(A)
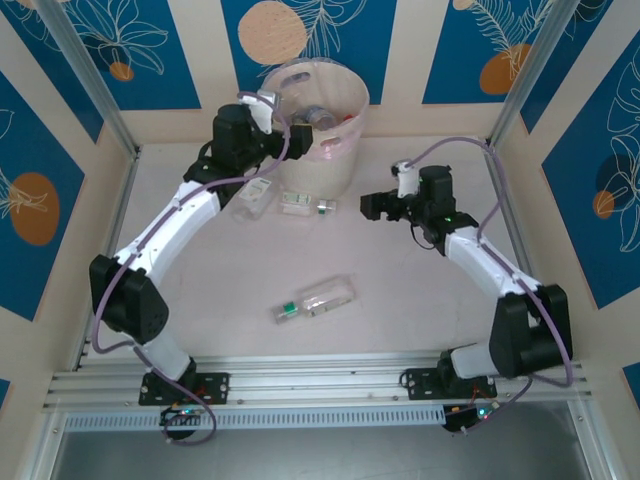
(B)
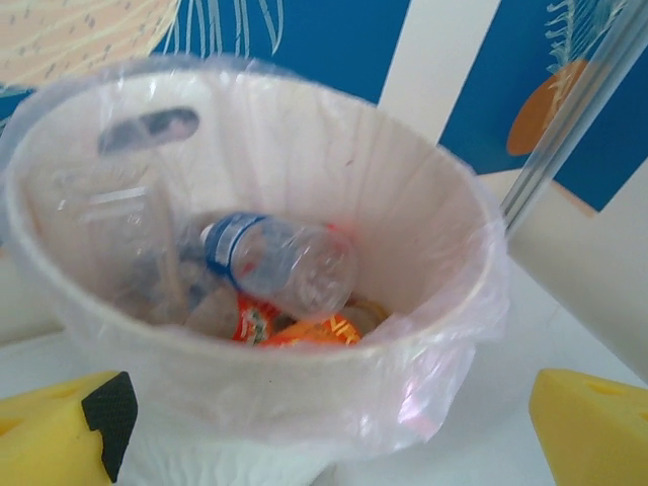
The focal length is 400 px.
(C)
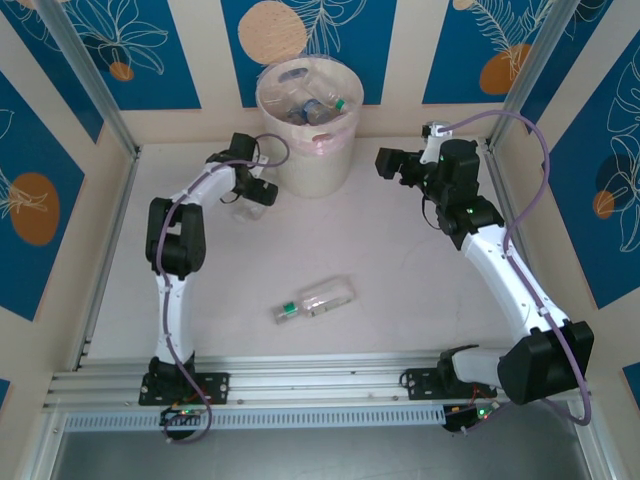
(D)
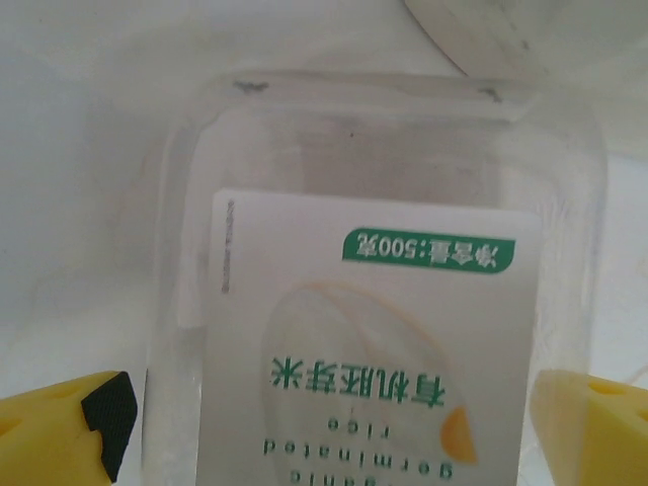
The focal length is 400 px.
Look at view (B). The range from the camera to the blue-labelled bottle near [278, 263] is 29 centimetres.
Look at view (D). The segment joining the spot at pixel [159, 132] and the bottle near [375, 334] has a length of 10 centimetres.
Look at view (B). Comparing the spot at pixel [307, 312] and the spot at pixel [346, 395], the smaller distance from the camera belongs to the spot at pixel [346, 395].
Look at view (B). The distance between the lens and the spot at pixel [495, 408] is 48 centimetres.
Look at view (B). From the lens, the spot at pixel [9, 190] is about 17 centimetres away.
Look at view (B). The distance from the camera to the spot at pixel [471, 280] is 19 centimetres.
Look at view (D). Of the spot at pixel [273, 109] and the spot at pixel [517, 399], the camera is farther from the spot at pixel [273, 109].
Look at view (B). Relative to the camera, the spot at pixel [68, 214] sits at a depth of 22 centimetres.
